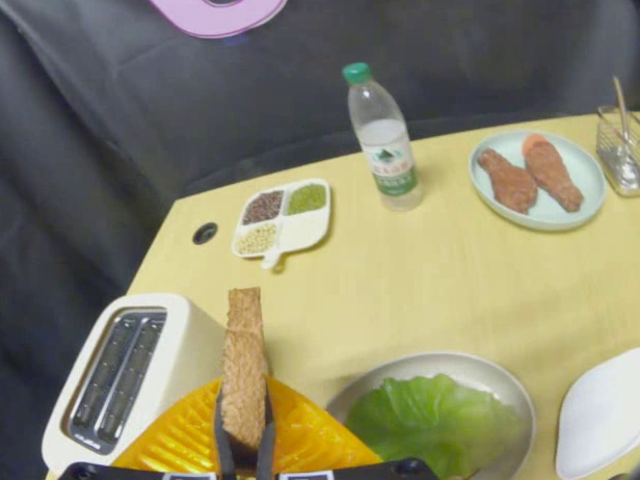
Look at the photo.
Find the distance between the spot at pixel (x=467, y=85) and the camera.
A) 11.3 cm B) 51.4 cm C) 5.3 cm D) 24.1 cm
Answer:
B
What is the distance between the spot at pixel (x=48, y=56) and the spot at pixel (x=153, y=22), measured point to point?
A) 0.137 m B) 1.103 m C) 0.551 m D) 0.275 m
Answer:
D
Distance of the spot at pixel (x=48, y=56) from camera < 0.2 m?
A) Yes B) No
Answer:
B
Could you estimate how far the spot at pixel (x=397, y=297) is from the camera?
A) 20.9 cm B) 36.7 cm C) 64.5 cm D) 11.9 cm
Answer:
B
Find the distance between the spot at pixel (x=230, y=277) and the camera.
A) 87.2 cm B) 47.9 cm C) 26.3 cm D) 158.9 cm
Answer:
B
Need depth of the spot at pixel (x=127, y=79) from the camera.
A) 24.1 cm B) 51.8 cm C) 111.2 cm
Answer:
B
